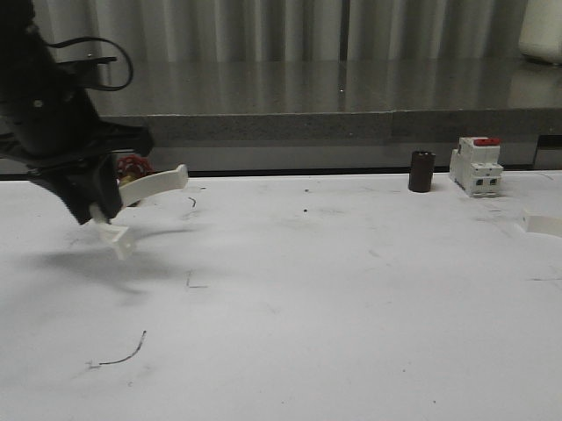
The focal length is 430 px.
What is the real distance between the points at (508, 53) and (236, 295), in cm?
124.7
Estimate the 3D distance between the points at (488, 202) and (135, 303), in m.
0.451
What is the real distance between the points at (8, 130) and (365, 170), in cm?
47.4
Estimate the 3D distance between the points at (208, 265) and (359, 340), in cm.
17.3
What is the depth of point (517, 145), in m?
0.655
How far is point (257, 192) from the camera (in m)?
0.608
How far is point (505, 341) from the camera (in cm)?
33.3
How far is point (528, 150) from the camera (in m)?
0.658
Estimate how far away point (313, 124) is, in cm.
62.0
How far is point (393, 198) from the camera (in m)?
0.578
